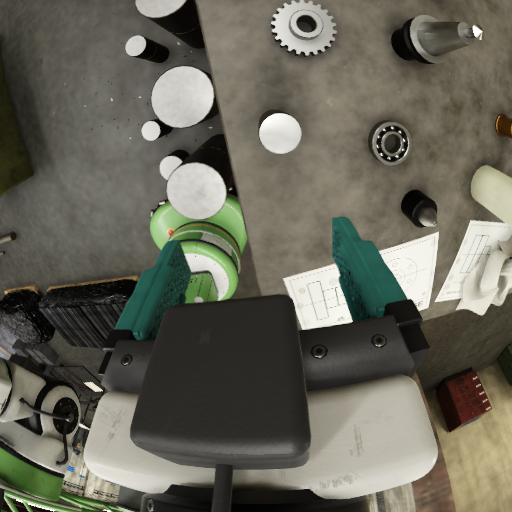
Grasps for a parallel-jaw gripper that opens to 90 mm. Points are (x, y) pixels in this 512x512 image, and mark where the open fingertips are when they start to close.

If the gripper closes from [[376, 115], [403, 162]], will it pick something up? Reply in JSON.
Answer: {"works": true}

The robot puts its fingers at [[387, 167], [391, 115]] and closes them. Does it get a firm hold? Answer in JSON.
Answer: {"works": true}

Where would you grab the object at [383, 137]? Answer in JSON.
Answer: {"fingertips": [[378, 168], [397, 114]]}

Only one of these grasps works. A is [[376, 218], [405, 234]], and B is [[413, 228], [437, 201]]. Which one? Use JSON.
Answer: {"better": "B", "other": "misses"}

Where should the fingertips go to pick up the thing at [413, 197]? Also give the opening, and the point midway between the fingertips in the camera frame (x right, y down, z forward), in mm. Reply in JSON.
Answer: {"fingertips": [[409, 232], [440, 196]], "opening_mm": 73, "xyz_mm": [244, -60, 305]}

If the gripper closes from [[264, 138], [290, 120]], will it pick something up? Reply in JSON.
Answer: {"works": false, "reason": "too_narrow"}

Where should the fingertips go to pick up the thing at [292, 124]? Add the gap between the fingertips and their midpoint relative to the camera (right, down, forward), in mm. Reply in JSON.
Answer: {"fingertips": [[252, 144], [302, 114]], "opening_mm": 61, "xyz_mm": [22, -129, 236]}

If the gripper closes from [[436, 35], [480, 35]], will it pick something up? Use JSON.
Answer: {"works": true}

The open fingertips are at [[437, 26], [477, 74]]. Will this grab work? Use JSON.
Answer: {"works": false, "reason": "slips"}

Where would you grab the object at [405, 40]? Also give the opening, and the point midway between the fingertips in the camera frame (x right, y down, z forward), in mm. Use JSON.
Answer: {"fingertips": [[448, 12], [465, 57]], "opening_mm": 48, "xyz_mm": [190, -208, 115]}

